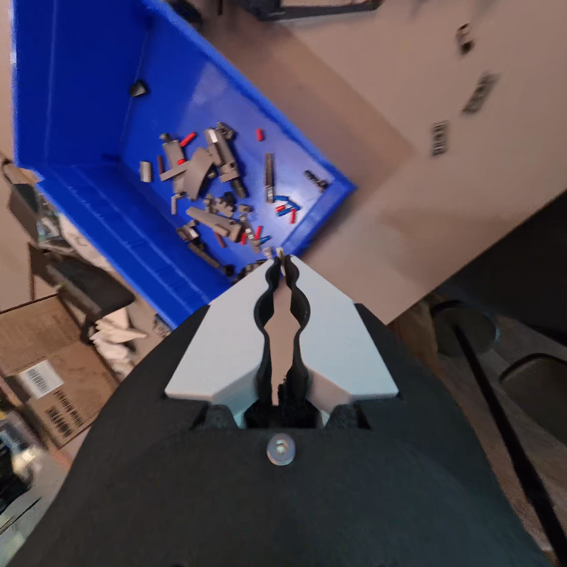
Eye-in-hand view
Along the viewing direction, how far away is pixel x=353, y=403?
6.2 cm.

Which is nearer in depth, pixel x=460, y=63 or pixel x=139, y=368?
Pixel x=139, y=368.

Straight-line distance, pixel x=94, y=47 to pixel x=139, y=368?
33.5 cm.

depth from camera for pixel x=94, y=142
29.6 cm.

